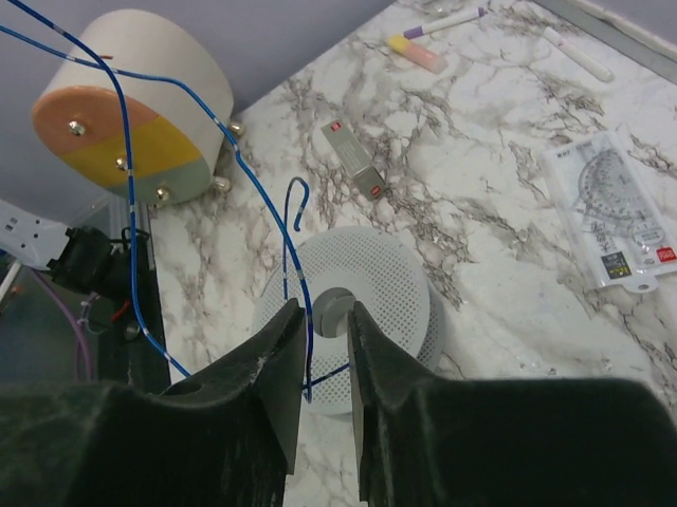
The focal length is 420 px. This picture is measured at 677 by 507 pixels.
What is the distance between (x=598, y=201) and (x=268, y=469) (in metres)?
0.45

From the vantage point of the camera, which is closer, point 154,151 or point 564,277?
point 564,277

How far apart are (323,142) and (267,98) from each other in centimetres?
19.8

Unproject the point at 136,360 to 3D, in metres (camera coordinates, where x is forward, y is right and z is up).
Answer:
(0.605, -0.301, -0.153)

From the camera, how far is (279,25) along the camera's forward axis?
0.74 meters

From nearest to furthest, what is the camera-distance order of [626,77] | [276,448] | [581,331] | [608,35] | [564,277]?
1. [276,448]
2. [581,331]
3. [564,277]
4. [626,77]
5. [608,35]

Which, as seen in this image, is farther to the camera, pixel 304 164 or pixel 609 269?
pixel 304 164

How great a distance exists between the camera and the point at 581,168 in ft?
1.46

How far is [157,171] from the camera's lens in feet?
2.04

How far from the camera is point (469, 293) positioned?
44.1cm

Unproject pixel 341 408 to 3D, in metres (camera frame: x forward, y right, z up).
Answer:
(0.376, -0.001, -0.138)

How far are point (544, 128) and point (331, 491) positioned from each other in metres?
0.47

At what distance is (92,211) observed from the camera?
85.7 cm

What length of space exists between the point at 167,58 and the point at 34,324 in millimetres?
548

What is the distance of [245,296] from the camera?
1.879ft

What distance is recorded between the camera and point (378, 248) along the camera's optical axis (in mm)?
433

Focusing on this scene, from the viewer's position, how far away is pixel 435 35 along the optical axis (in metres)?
0.64
